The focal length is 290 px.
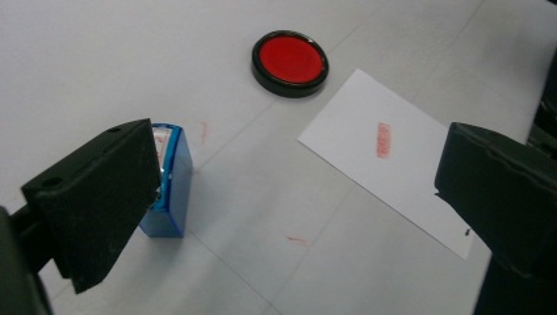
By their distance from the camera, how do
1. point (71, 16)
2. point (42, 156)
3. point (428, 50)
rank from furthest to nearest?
1. point (428, 50)
2. point (71, 16)
3. point (42, 156)

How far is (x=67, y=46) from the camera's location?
0.749 ft

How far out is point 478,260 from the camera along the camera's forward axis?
0.203 m

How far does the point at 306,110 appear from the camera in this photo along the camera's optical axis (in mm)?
240

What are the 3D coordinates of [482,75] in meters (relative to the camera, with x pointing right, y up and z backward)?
(0.222, 0.090, -0.307)

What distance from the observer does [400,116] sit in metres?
0.256

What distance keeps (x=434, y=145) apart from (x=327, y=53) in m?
0.130

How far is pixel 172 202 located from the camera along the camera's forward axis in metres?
0.142

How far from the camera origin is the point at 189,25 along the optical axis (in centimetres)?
26.4

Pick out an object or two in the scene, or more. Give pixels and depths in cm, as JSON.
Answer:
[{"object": "blue stamp", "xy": [170, 184], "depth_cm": 13.7}]

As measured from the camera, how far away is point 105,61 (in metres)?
0.228

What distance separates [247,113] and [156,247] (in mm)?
117

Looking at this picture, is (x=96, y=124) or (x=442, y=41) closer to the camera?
(x=96, y=124)

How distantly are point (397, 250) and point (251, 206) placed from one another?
105 mm

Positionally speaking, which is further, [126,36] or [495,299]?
[126,36]

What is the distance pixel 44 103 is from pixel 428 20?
39.4cm

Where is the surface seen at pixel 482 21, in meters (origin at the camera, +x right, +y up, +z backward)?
(0.259, 0.173, -0.359)

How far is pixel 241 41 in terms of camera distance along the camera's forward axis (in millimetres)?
265
